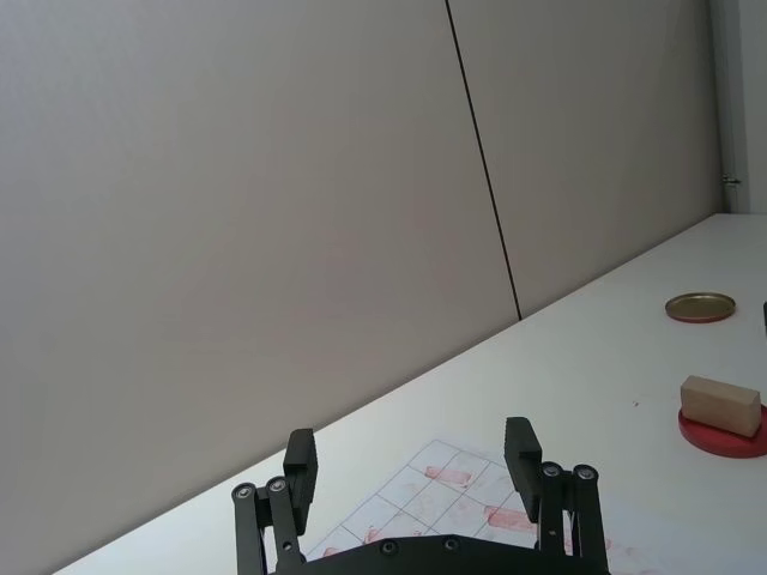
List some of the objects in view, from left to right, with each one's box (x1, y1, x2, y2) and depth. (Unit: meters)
gold jar lid: [665, 292, 736, 323]; 0.519 m
red lid: [678, 405, 767, 459]; 0.333 m
wooden block: [681, 376, 761, 437]; 0.326 m

